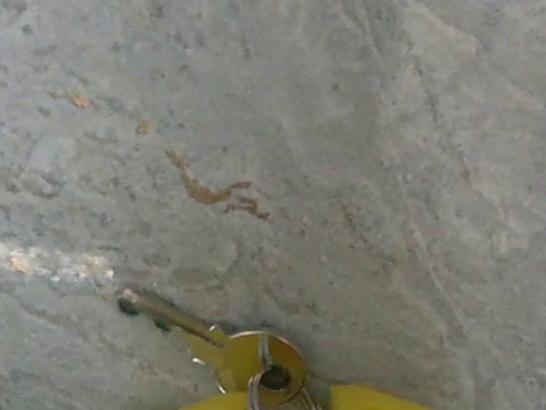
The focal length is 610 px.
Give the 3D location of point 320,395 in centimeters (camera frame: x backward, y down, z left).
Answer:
(-9.4, 2.9, -0.7)

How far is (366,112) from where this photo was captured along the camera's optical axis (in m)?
0.08

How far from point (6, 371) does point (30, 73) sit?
0.05m

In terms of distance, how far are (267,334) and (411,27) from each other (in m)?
0.05

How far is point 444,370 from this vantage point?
9.2 centimetres

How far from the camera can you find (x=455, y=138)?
0.08 metres

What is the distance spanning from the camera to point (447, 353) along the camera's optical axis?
91mm

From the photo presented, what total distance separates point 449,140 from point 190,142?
3.5 centimetres

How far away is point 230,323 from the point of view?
0.09m

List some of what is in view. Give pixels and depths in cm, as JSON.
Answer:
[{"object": "key", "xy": [194, 331], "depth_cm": 9.1}, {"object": "table", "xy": [439, 64], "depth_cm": 7.8}]

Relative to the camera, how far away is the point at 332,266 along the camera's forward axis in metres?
0.09

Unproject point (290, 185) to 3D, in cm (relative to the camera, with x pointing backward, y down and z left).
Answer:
(-8.4, -0.3, -0.2)

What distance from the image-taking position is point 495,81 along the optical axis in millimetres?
79

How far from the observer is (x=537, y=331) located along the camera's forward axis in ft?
0.29
